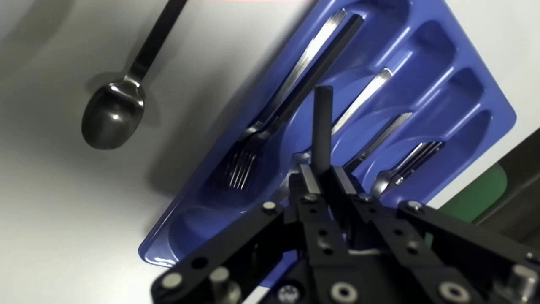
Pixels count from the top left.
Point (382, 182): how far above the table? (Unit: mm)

15

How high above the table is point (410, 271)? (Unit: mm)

215

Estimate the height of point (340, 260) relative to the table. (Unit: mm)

206

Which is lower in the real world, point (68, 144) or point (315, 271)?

point (68, 144)

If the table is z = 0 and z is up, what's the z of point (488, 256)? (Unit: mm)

212

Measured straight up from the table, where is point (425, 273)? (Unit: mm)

217

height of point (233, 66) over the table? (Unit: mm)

0

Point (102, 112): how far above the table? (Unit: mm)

18

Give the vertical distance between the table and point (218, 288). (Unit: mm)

200

